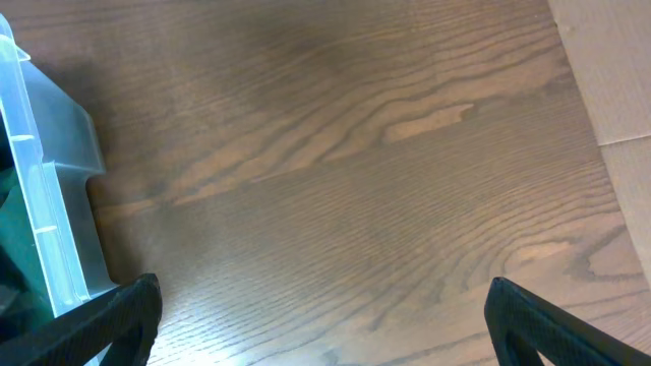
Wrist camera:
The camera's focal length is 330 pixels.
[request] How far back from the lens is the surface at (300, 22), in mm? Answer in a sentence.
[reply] Its depth is about 353mm.
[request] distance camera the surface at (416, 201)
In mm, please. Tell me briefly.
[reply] Around 359mm.
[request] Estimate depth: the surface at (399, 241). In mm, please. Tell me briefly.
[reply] Roughly 351mm.
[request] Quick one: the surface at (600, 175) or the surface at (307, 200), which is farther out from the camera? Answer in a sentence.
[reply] The surface at (600, 175) is further away.
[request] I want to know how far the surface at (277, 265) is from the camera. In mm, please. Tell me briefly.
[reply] Somewhere near 324mm.
